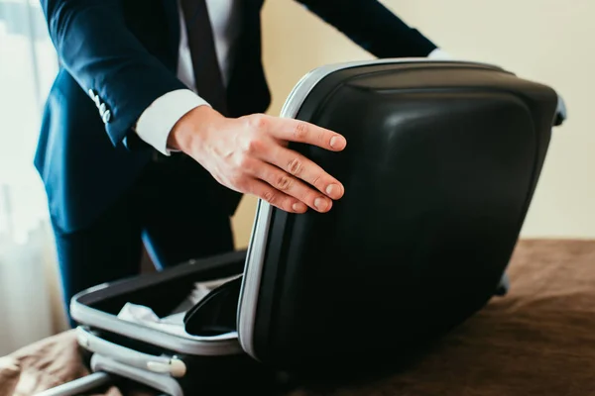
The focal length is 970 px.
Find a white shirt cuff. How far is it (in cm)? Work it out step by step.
Location: (166, 117)
Edges: (143, 140), (191, 91)
Size in pixels = √((191 − 143)² + (140 − 91)²) = 69 px
Actual size ≈ 7.8 cm
Distance = focal length × actual size ÷ size in pixels = 970 × 7.8 ÷ 69 = 109.7 cm
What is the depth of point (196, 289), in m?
1.460
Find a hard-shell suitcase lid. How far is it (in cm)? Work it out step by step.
Location: (395, 210)
Edges: (273, 361), (505, 70)
Size in pixels = √((505 − 273)² + (361 − 70)²) = 372 px
Actual size ≈ 41.5 cm
Distance = focal length × actual size ÷ size in pixels = 970 × 41.5 ÷ 372 = 108.2 cm
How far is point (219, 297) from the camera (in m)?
1.152
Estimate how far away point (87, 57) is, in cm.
115.8
